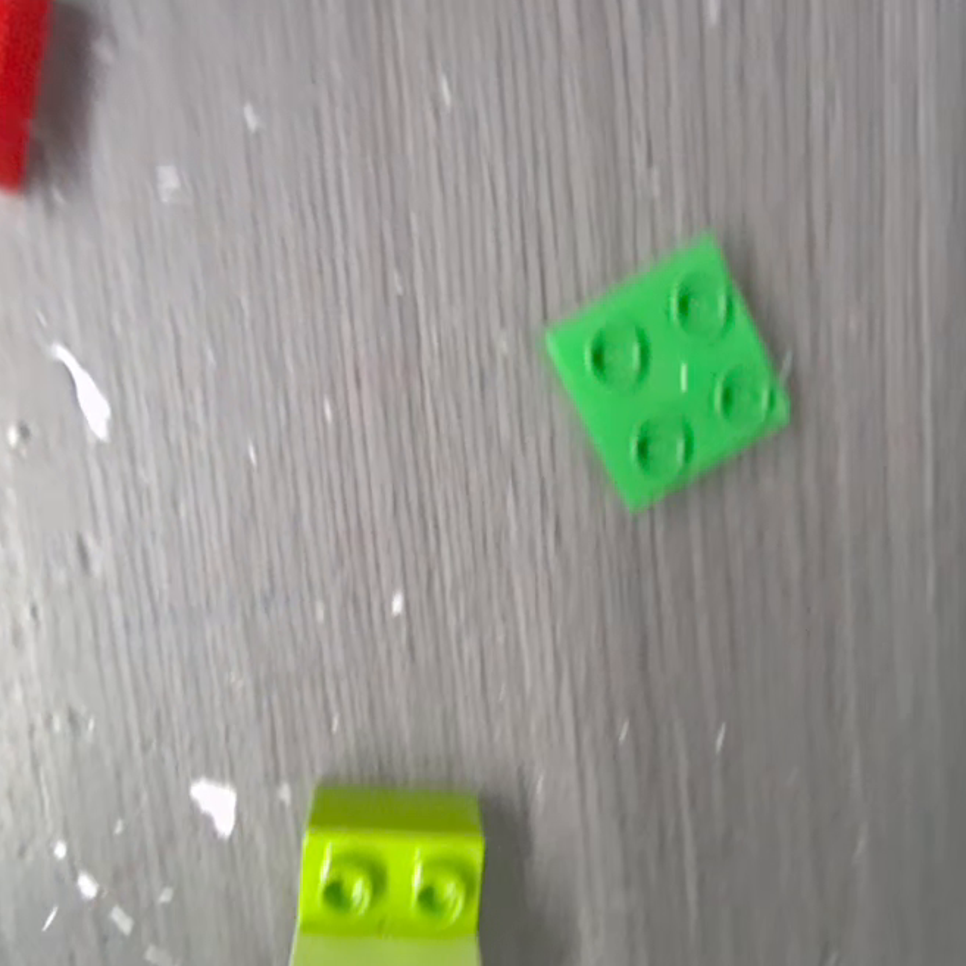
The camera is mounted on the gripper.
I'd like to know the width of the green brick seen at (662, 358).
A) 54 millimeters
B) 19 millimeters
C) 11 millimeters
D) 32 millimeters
D)
